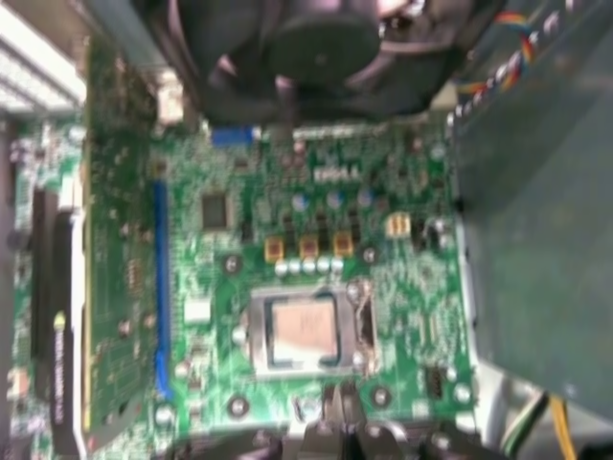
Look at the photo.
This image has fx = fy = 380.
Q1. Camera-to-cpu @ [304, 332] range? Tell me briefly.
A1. Somewhere near 197 mm.

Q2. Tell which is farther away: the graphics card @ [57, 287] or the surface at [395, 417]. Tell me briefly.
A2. The surface at [395, 417] is the more distant one.

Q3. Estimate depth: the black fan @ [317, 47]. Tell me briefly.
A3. Depth: 110 mm.

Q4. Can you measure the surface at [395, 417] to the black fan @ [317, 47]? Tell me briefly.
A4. Roughly 181 mm.

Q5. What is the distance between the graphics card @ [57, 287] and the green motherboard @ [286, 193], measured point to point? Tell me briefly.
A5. 117 mm or so.

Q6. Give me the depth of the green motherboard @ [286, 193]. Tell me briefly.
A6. The depth is 210 mm.

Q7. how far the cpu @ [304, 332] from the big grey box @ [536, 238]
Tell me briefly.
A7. It comes to 115 mm.

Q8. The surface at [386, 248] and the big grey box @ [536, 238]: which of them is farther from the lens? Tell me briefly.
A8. Farther: the surface at [386, 248]

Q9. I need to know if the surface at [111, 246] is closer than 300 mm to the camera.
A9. yes

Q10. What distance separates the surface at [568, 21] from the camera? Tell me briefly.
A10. About 128 mm.

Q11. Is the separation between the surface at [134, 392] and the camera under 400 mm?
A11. yes

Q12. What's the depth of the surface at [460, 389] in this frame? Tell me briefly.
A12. Looks like 199 mm.

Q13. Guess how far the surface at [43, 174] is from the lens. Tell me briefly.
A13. That's 207 mm.

